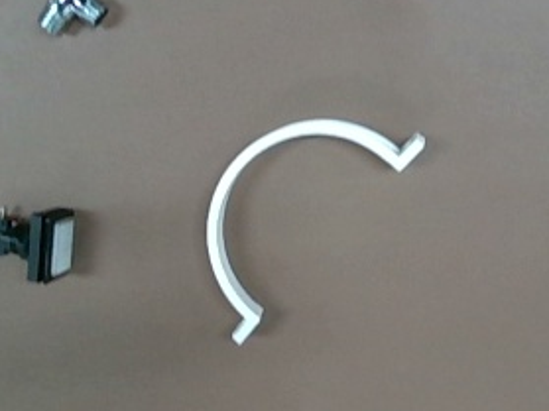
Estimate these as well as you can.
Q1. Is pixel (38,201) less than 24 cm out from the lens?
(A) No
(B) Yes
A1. A

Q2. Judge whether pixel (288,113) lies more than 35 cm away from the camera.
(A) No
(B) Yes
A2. B

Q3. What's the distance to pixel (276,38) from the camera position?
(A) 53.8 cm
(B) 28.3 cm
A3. A

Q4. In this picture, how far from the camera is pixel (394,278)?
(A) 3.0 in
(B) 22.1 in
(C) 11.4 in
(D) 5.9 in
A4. B

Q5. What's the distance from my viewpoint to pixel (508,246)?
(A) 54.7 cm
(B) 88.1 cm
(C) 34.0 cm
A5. A

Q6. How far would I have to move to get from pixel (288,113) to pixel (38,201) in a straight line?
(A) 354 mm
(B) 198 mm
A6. B

